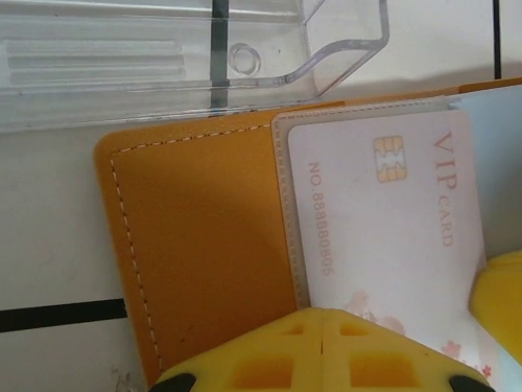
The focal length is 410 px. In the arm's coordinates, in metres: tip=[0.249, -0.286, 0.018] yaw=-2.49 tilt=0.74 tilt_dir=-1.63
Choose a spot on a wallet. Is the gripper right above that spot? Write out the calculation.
Wallet: at (189, 187)
Where the gripper would land: (300, 319)
Offset right in the image ≈ -0.030 m
Offset up in the image ≈ 0.032 m
Image right, in the arm's axes = (cos(yaw), sin(yaw)) = (cos(-2.49), sin(-2.49)) = (-0.795, -0.606)
Image up, in the arm's axes = (-sin(yaw), cos(yaw)) = (0.606, -0.795)
Move = offset right × image right + offset up × image up = -0.030 × (-0.795, -0.606) + 0.032 × (0.606, -0.795) = (0.043, -0.007) m
Goal = tip + move = (0.249, -0.286) + (0.043, -0.007) = (0.292, -0.293) m
Distance to move = √(0.043² + (-0.007)²) = 0.044 m
Lined up (within 0.02 m)? 0.044 ≥ 0.02, so no
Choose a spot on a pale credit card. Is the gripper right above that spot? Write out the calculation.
Pale credit card: at (386, 198)
Where the gripper would land: (300, 319)
Offset right in the image ≈ 0.017 m
Offset up in the image ≈ 0.030 m
Image right, in the arm's axes = (cos(yaw), sin(yaw)) = (cos(-2.49), sin(-2.49)) = (-0.795, -0.606)
Image up, in the arm's axes = (-sin(yaw), cos(yaw)) = (0.606, -0.795)
Move = offset right × image right + offset up × image up = 0.017 × (-0.795, -0.606) + 0.030 × (0.606, -0.795) = (0.005, -0.034) m
Goal = tip + move = (0.249, -0.286) + (0.005, -0.034) = (0.254, -0.320) m
Distance to move = √(0.005² + (-0.034)²) = 0.034 m
Lined up (within 0.02 m)? 0.034 ≥ 0.02, so no
